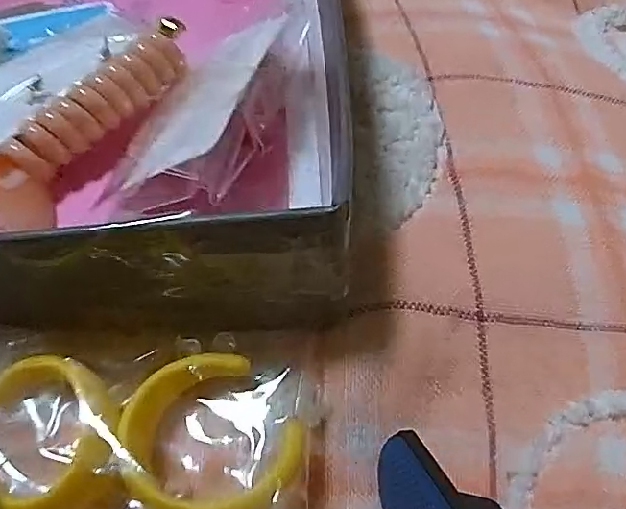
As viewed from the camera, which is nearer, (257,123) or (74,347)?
(74,347)

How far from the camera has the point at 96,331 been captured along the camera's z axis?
0.404ft

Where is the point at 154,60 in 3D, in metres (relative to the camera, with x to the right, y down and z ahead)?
(-0.043, -0.056, 0.158)

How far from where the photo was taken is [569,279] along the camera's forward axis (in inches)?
5.22

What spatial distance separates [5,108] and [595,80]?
193 mm

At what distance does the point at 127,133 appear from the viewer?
161 millimetres

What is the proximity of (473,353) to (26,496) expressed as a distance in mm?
99

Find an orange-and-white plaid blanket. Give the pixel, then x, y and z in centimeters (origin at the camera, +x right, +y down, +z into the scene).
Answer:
(605, 248), at (7.5, -0.2, 13.7)

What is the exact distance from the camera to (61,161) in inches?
5.93

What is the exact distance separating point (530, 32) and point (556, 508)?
0.158 meters

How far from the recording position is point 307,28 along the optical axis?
7.51 inches

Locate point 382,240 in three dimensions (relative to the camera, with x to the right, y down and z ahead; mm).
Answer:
(17, -3, 140)

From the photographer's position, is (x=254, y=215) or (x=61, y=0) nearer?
(x=254, y=215)

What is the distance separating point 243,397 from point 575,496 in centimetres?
7.4

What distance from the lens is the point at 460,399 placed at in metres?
0.119

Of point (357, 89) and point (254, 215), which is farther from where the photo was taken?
point (357, 89)

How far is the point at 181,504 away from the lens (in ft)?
0.321

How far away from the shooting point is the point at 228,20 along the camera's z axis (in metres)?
0.204
